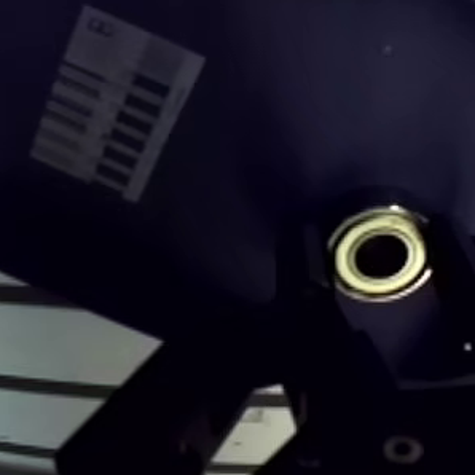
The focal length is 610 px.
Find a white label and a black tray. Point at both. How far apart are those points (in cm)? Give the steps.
White label: pixel (115, 102), depth ~ 16.4 cm
Black tray: pixel (238, 53), depth ~ 15.8 cm
Difference across the image ~ 3.6 cm
Depth difference = 16.4 - 15.8 = 0.6 cm
Distance = sqrt(difference across the image**2 + depth difference**2) = sqrt(3.6**2 + 0.6**2) = 3.6 cm
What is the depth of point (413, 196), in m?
0.179
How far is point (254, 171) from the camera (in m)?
0.175
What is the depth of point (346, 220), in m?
0.174
